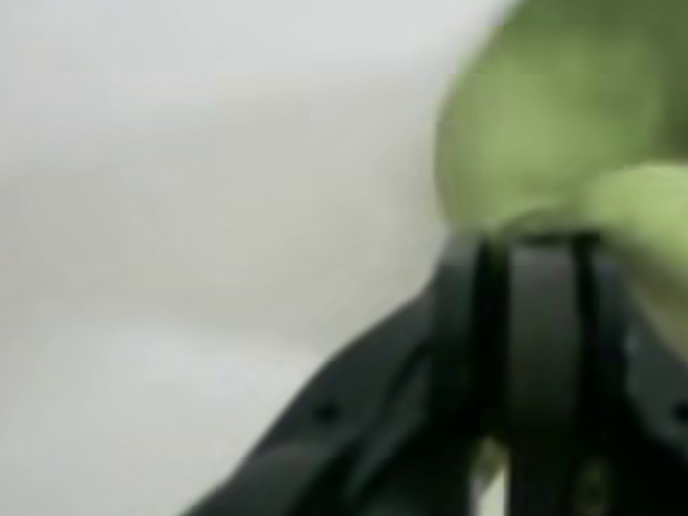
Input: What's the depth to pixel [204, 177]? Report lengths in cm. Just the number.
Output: 30.9
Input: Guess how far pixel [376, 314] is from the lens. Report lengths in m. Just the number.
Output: 0.284
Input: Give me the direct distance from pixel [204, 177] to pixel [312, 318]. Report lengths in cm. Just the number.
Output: 6.5
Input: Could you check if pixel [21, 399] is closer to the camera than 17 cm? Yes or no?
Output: no
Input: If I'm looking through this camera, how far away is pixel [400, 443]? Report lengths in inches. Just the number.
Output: 3.3
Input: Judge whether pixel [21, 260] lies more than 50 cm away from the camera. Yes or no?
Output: no
